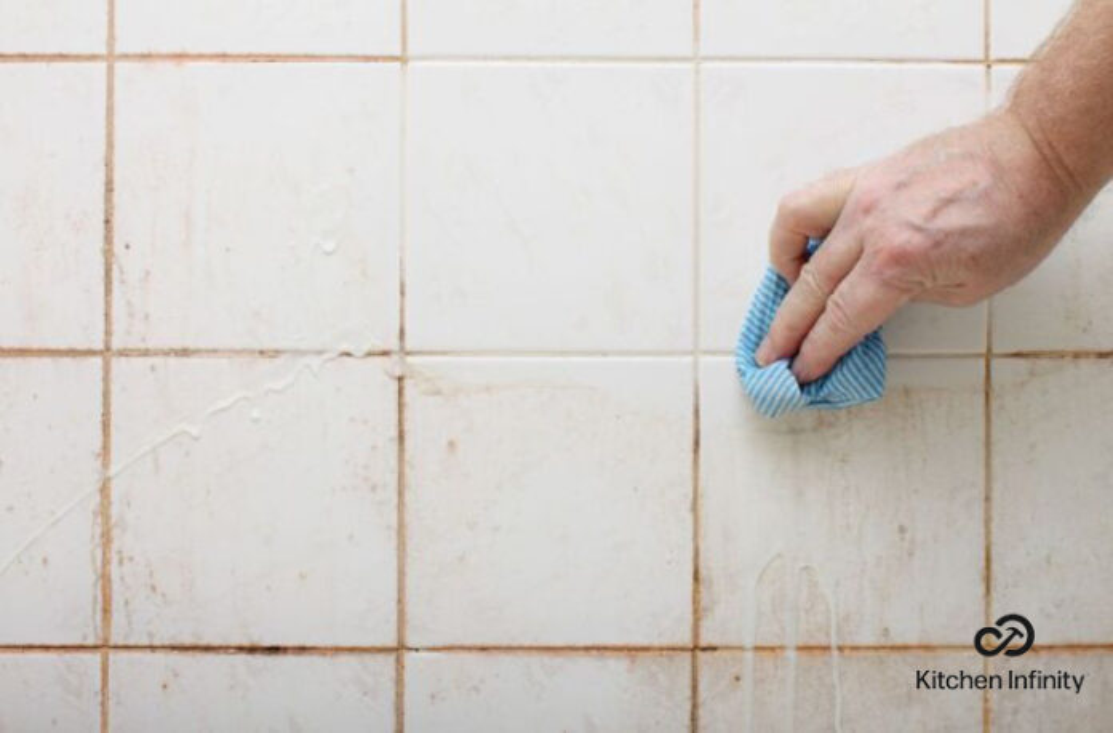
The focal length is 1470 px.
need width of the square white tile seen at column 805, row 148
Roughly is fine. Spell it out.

Seventeen centimetres

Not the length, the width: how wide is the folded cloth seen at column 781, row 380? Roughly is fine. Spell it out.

Seven centimetres

